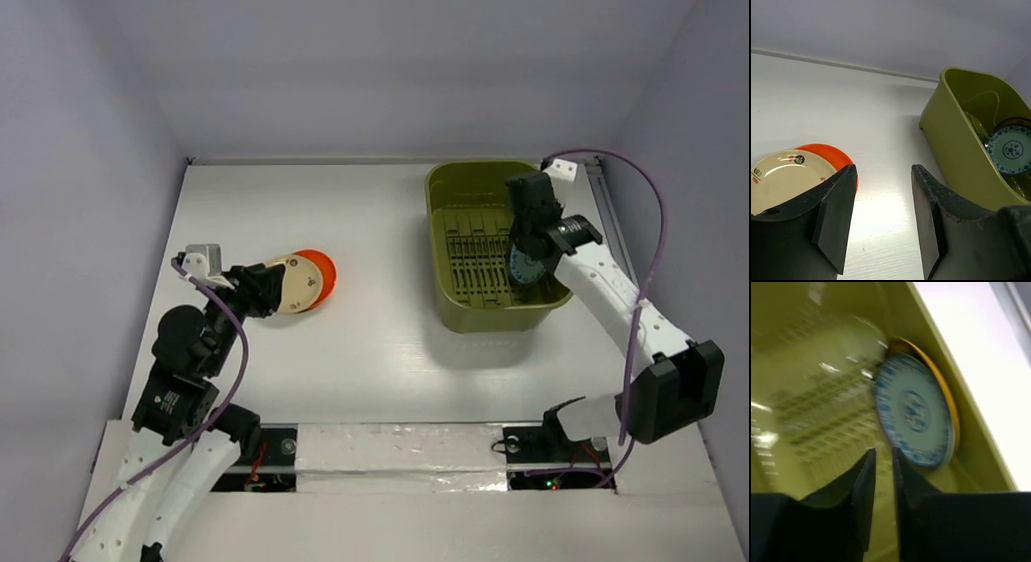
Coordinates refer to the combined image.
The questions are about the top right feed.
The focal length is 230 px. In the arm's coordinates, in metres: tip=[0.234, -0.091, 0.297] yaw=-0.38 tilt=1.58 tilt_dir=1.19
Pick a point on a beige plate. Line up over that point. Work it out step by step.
Beige plate: at (782, 177)
Where the gripper would land: (821, 262)
Error right in the image ≈ -0.091 m
Error up in the image ≈ 0.123 m
Image right, in the arm's axes = (cos(yaw), sin(yaw)) = (cos(-0.38), sin(-0.38)) = (0.929, -0.371)
Image up, in the arm's axes = (-sin(yaw), cos(yaw)) = (0.371, 0.929)
Move = error right · image right + error up · image up = -0.091 · (0.929, -0.371) + 0.123 · (0.371, 0.929) = (-0.039, 0.148) m
Target = tip + move = (0.234, -0.091) + (-0.039, 0.148) = (0.195, 0.057) m
Length of the move = √((-0.039)² + 0.148²) = 0.153 m
Already lined up (within 0.02 m)? 0.153 ≥ 0.02, so no
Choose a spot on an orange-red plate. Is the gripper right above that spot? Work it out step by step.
Orange-red plate: at (829, 153)
Where the gripper would land: (821, 262)
Error right in the image ≈ -0.023 m (measured in the arm's xy plane; from this camera angle, the point appears right of the landing spot)
Error up in the image ≈ 0.181 m
Image right, in the arm's axes = (cos(yaw), sin(yaw)) = (cos(-0.38), sin(-0.38)) = (0.929, -0.371)
Image up, in the arm's axes = (-sin(yaw), cos(yaw)) = (0.371, 0.929)
Move = error right · image right + error up · image up = -0.023 · (0.929, -0.371) + 0.181 · (0.371, 0.929) = (0.046, 0.177) m
Target = tip + move = (0.234, -0.091) + (0.046, 0.177) = (0.280, 0.086) m
Length of the move = √(0.046² + 0.177²) = 0.183 m
Lined up (within 0.02 m)? 0.183 ≥ 0.02, so no
